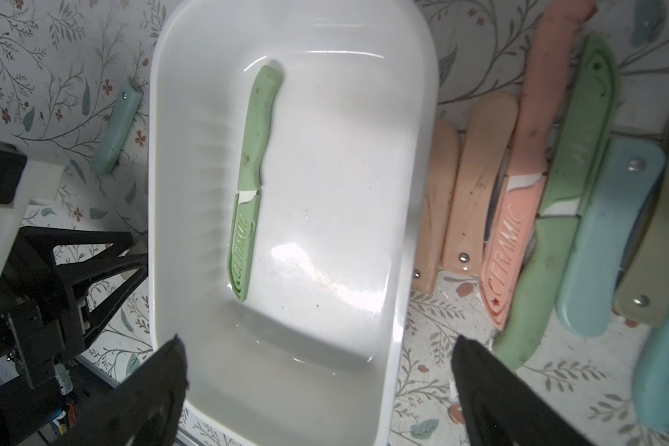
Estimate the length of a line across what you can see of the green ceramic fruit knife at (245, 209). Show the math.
Real span: about 16.6 cm
Opposite edges: (232, 289), (269, 66)
Span in pixels = sqrt((269 - 232)^2 + (289 - 66)^2) = 226 px
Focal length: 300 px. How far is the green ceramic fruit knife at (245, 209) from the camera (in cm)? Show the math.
Depth = focal length * real span / span in pixels = 300 * 16.6 / 226 = 22.0 cm
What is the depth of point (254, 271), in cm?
24.3
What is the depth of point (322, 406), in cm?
19.5
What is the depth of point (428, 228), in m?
0.180
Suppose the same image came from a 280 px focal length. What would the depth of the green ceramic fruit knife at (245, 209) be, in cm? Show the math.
Depth = focal length * real span / span in pixels = 280 * 16.6 / 226 = 20.6 cm
